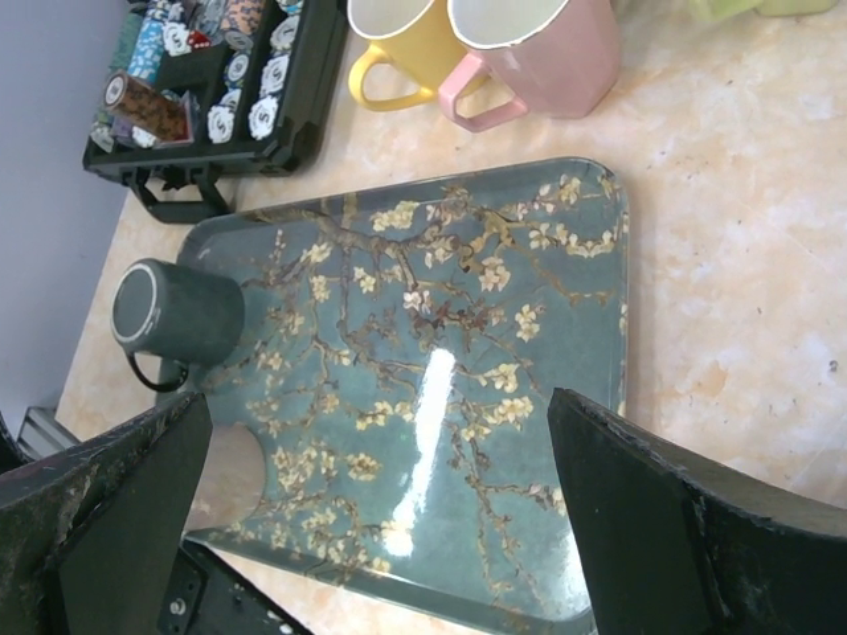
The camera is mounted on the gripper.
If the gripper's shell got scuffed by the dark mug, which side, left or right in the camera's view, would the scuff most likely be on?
Left
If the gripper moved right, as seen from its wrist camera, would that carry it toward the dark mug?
No
